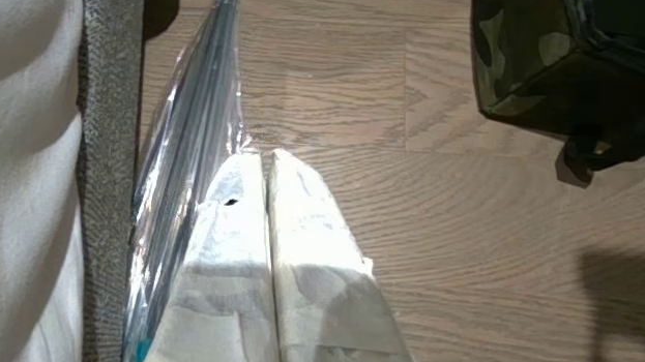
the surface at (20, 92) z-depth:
218 millimeters
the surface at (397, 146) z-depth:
692 millimeters
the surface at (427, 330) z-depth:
657 millimeters
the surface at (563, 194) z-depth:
709 millimeters
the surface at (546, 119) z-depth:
696 millimeters
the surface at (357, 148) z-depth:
684 millimeters
